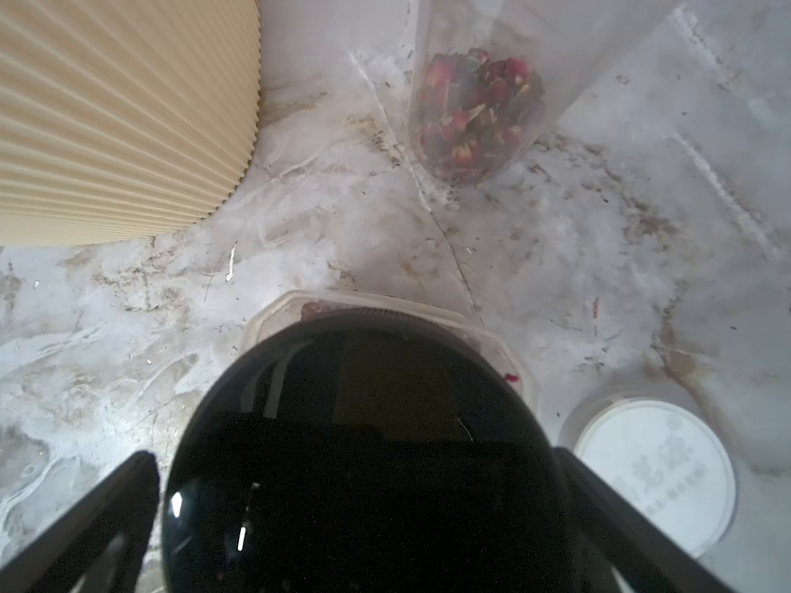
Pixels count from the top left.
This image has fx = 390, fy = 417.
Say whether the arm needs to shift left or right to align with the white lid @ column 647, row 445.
Aligning the TCP with the white lid @ column 647, row 445 requires a shift to the right.
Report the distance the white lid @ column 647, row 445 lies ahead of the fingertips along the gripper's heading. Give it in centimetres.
The forward offset of the white lid @ column 647, row 445 from the gripper's fingertips along the gripper's pointing direction is 5.0 cm.
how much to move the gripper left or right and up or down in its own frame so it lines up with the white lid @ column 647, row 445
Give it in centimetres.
The in-plane displacement from the gripper axis to the white lid @ column 647, row 445 amounts to 12.3 cm to the right and 5.3 cm down.
